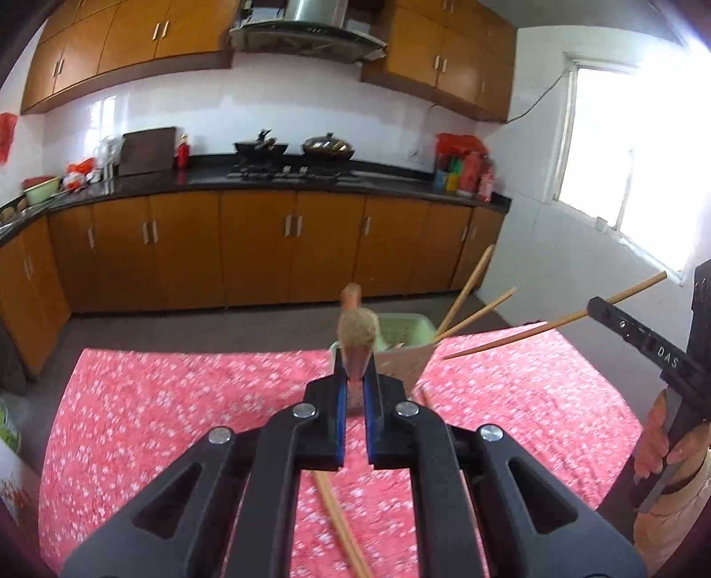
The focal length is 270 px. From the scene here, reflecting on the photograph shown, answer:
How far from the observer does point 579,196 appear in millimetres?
1311

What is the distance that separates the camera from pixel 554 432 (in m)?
0.36

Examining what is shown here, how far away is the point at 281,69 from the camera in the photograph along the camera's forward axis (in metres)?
1.30

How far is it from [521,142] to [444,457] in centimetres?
227.4

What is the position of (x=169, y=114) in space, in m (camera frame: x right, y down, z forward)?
(-1.202, -1.136, 1.183)

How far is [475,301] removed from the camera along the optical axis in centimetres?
209.9

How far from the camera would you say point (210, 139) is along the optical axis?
1.39 m

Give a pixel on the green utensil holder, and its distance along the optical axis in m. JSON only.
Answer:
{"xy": [407, 331], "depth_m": 0.379}

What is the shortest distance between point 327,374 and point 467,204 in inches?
63.71

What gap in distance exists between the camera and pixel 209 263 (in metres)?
1.29

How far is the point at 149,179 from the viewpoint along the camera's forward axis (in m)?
1.11

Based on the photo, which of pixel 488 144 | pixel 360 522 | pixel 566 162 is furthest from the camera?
pixel 488 144

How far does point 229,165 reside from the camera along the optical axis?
1494 millimetres

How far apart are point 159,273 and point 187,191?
0.47m

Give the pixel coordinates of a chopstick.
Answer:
(357,331)

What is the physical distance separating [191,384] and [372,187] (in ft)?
4.26

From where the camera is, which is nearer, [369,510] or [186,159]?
[369,510]

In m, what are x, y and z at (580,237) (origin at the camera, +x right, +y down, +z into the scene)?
(1.434, -0.334, 1.268)
